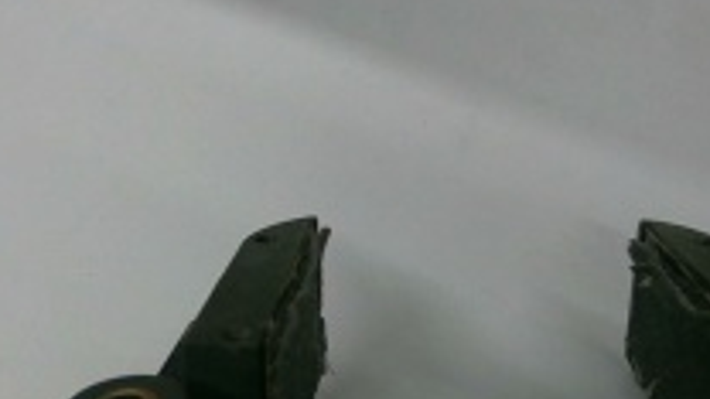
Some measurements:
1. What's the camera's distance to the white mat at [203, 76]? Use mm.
147
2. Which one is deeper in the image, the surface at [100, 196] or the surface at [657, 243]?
surface at [100, 196]
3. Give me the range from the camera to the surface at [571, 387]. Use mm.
108
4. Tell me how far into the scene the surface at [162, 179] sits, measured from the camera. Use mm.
136
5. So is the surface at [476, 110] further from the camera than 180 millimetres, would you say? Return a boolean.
false
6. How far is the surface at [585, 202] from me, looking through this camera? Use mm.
122
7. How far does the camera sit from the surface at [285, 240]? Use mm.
91
